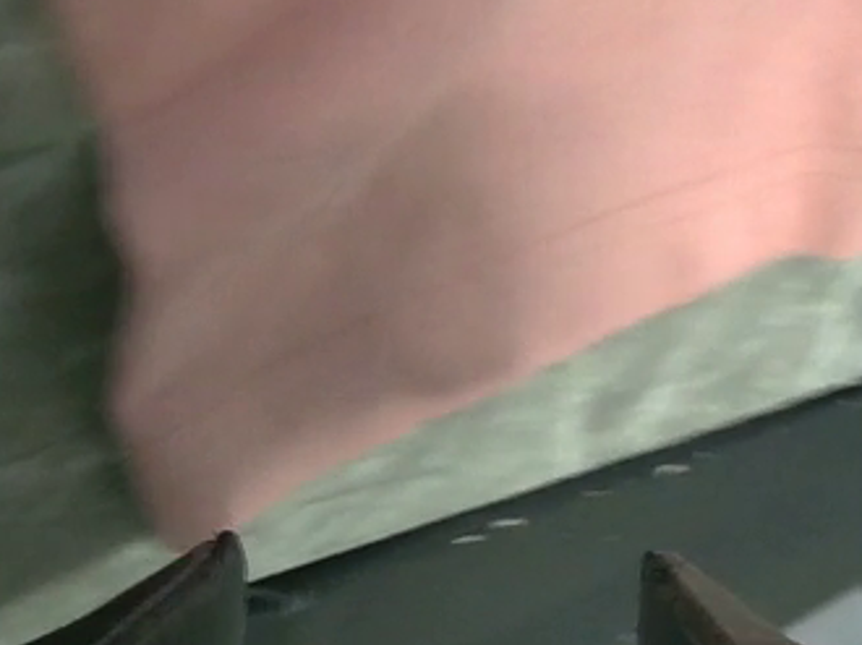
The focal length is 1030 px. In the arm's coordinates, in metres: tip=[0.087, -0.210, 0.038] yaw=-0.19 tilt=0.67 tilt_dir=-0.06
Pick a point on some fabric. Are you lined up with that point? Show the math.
Fabric: pixel (463, 92)
Spot straight below the gripper: (322, 441)
Gap right in the picture ≈ 0.029 m
Gap up in the picture ≈ 0.051 m
Picture right, in the arm's axes = (cos(yaw), sin(yaw)) = (cos(-0.19), sin(-0.19)) = (0.982, -0.189)
Picture up, in the arm's axes = (-sin(yaw), cos(yaw)) = (0.189, 0.982)
Move = gap right · picture right + gap up · picture up = 0.029 · (0.982, -0.189) + 0.051 · (0.189, 0.982) = (0.038, 0.045) m
Target = tip + move = (0.087, -0.210) + (0.038, 0.045) = (0.125, -0.165) m
Distance to move = √(0.038² + 0.045²) = 0.059 m
Lined up (within 0.02 m)? 0.059 ≥ 0.02, so no
